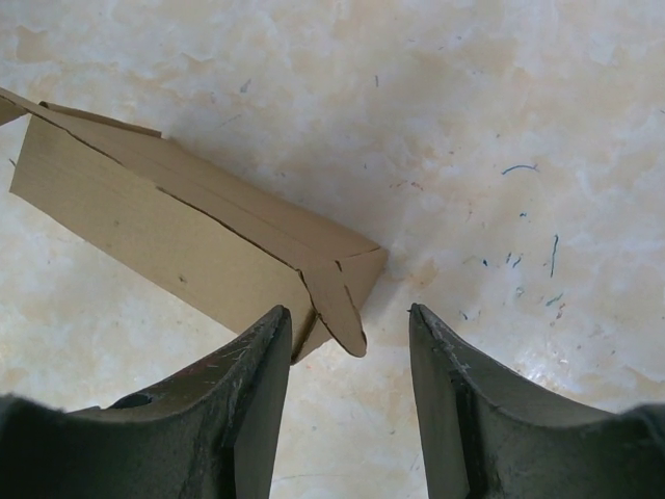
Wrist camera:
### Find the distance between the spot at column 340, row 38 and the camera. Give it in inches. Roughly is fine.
roughly 12 inches

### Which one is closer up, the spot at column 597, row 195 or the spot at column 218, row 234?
the spot at column 218, row 234

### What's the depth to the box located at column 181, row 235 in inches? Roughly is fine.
roughly 8 inches

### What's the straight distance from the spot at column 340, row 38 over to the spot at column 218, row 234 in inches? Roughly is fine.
roughly 7 inches

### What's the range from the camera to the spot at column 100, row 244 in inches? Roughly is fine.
roughly 9 inches

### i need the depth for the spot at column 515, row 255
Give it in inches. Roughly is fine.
roughly 10 inches

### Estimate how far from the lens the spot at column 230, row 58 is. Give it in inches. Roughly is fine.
roughly 12 inches

